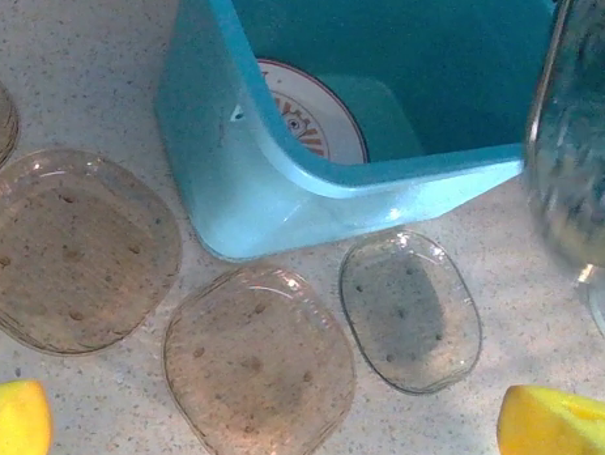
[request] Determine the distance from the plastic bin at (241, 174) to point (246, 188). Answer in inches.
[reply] 0.4 inches.
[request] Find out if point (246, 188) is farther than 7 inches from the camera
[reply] Yes.
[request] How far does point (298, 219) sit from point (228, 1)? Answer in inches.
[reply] 5.4 inches.
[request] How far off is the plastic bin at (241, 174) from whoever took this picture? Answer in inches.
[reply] 12.3 inches.
